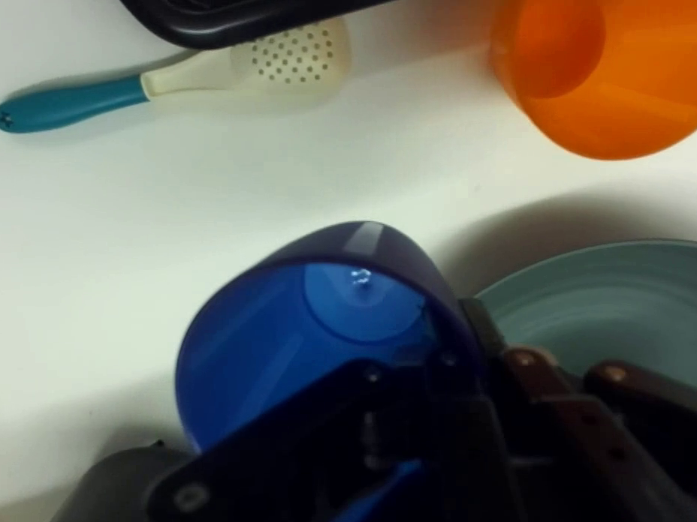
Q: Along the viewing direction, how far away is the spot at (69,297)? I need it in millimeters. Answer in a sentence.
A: The distance from the camera to the spot at (69,297) is 290 millimetres.
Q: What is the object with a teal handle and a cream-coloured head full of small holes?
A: A slotted spoon
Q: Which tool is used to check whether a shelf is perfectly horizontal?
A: A spirit level
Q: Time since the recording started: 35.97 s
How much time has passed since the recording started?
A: 35.97 s
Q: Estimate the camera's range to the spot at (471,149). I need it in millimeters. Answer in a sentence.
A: The distance from the camera to the spot at (471,149) is 264 millimetres.
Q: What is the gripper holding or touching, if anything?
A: The gripper is holding a blue cup by its side.
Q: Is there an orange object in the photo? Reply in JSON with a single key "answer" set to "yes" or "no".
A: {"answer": "yes"}
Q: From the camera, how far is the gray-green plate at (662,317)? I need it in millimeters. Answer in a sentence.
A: From the lens, the gray-green plate at (662,317) is about 291 millimetres away.
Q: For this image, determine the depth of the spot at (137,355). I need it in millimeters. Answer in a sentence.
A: In this image, the depth of the spot at (137,355) is roughly 303 millimetres.
